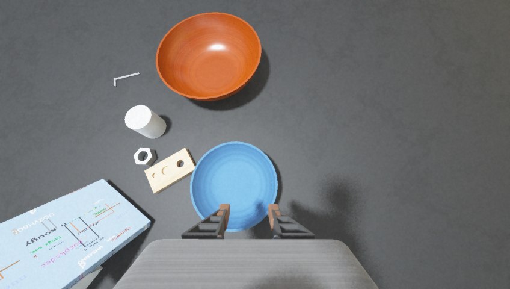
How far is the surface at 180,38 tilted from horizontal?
62 deg

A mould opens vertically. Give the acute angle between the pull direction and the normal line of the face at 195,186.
64 deg

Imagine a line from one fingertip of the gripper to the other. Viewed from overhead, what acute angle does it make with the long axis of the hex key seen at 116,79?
15 deg

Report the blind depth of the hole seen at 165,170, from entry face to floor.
0.4 centimetres

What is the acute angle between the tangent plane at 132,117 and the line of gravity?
90 deg

